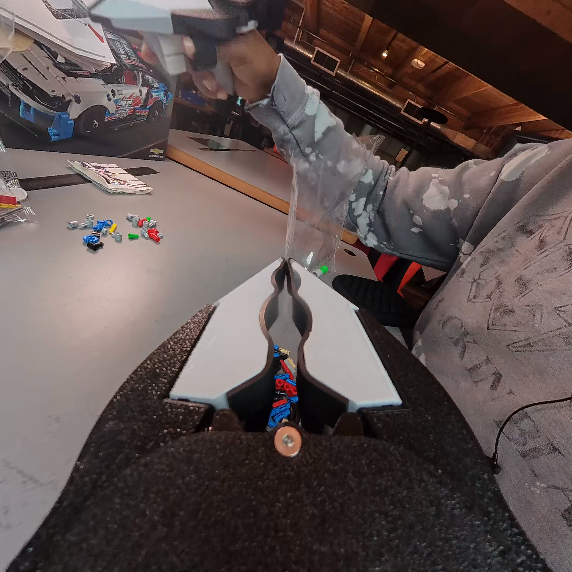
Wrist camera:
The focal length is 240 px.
(1) Check if the spot at pixel 40,405 is closer to camera than the spot at pixel 377,138. (yes/no)
Solution: yes
(2) Check if the spot at pixel 275,126 is closer to camera than the spot at pixel 152,305. (yes/no)
Solution: no
(3) Check if the spot at pixel 3,190 is closer to camera than the spot at pixel 89,427. (yes/no)
Solution: no
